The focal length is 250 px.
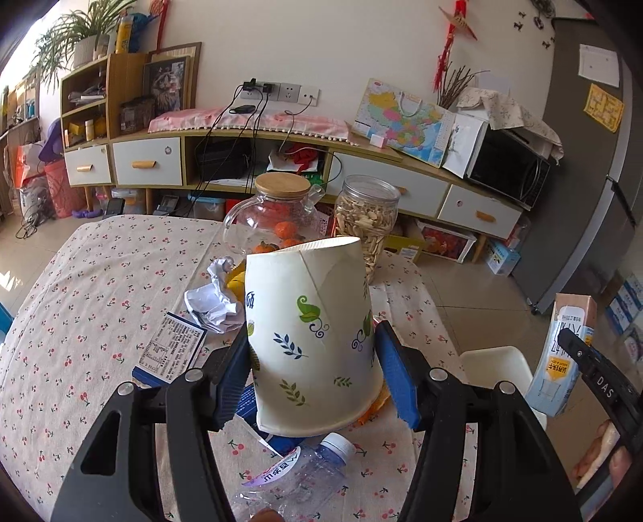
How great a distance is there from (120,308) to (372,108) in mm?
1090

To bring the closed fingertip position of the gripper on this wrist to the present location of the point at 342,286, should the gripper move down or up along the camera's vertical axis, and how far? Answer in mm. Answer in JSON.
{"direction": "up", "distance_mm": 27}

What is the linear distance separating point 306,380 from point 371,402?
0.139ft

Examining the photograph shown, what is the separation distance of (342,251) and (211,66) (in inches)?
47.51

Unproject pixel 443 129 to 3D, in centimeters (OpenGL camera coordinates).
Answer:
(55.7, 60.1, -86.3)

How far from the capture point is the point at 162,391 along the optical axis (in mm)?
67

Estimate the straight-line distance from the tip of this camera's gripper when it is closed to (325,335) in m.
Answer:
0.04

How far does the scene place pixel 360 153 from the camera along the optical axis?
2.611 feet

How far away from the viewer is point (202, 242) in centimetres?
40.0

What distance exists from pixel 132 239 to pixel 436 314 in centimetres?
56.8

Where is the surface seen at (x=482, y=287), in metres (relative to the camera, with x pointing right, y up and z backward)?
(0.802, -0.104, -1.005)

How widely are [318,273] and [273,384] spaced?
0.166ft

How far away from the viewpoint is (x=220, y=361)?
0.271 ft

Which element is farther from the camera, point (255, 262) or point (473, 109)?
point (473, 109)

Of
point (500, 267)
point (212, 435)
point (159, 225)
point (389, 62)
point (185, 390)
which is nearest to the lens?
point (185, 390)

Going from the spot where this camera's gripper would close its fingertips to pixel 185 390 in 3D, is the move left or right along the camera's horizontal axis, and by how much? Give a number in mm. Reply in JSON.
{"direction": "left", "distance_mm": 41}

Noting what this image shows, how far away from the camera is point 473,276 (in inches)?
41.75

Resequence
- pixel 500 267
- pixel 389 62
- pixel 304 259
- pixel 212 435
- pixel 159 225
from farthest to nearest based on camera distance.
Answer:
pixel 500 267 → pixel 389 62 → pixel 159 225 → pixel 212 435 → pixel 304 259

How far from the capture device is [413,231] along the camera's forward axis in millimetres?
1060

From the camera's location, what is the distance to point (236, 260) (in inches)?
15.31

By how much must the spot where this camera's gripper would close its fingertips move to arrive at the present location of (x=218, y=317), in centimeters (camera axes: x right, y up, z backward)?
(-10.9, -2.2, -12.6)

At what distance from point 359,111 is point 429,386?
109.4 centimetres

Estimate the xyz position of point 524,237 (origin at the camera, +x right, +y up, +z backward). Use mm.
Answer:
(1152, 160, -1012)

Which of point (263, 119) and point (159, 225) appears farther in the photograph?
point (263, 119)

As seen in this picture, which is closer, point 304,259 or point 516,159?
point 304,259

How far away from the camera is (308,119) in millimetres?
815

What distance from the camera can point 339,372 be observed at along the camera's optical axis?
0.314 ft
